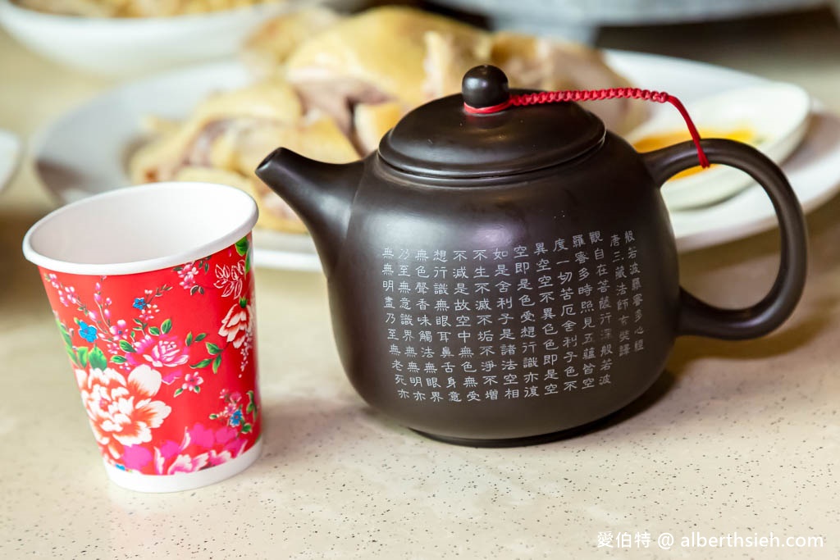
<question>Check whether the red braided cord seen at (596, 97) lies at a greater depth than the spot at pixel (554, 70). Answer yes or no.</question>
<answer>No</answer>
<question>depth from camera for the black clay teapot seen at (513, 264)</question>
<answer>45.2 centimetres</answer>
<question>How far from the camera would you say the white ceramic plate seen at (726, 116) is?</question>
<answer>63.9 centimetres</answer>
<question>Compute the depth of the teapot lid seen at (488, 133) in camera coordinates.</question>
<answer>45.7 centimetres</answer>
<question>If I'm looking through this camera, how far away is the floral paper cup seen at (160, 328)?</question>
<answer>46.3 centimetres</answer>
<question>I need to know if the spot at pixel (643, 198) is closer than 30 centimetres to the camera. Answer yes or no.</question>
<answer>No</answer>
